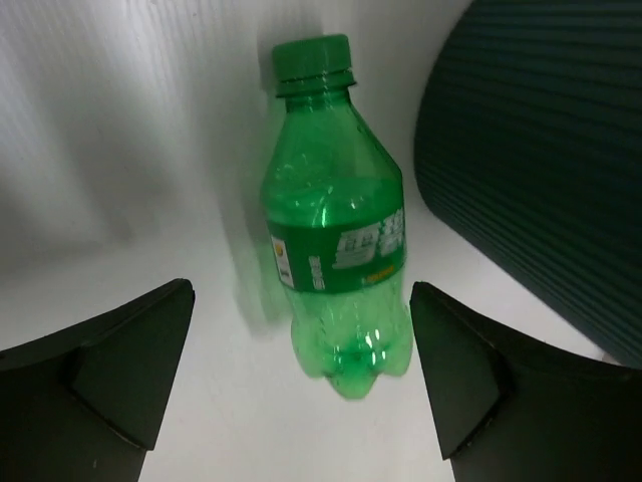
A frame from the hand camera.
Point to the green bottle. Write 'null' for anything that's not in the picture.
[336, 220]
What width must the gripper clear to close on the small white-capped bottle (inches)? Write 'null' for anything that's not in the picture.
null
